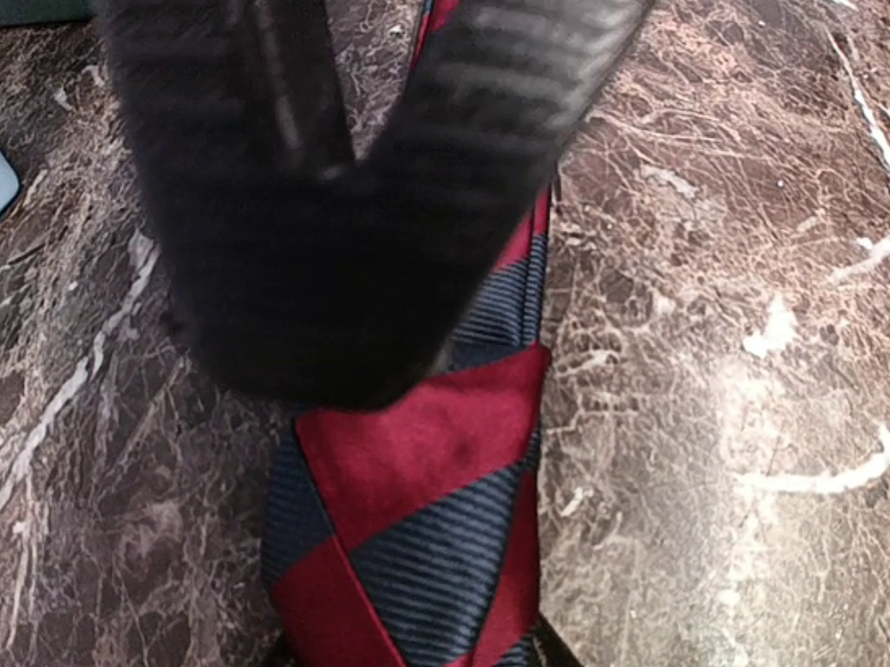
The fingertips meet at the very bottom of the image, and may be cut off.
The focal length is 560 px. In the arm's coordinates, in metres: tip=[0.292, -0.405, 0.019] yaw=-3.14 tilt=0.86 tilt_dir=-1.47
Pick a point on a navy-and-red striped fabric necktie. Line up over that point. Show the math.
Navy-and-red striped fabric necktie: at (402, 573)
Spot straight below the gripper: (417, 636)
Offset right in the image: about 0.002 m
Offset up in the image: about 0.012 m
Image right, in the arm's axes = (cos(yaw), sin(yaw)) = (cos(-3.14), sin(-3.14)) = (-1.000, -0.002)
Image up, in the arm's axes = (-sin(yaw), cos(yaw)) = (0.002, -1.000)
Move = offset right * image right + offset up * image up = 0.002 * (-1.000, -0.002) + 0.012 * (0.002, -1.000) = (-0.002, -0.012) m
Goal = tip + move = (0.292, -0.405) + (-0.002, -0.012) = (0.290, -0.417) m
Distance to move = sqrt((-0.002)^2 + (-0.012)^2) = 0.012 m
Already lined up (within 0.02 m)? 0.012 < 0.02, so yes
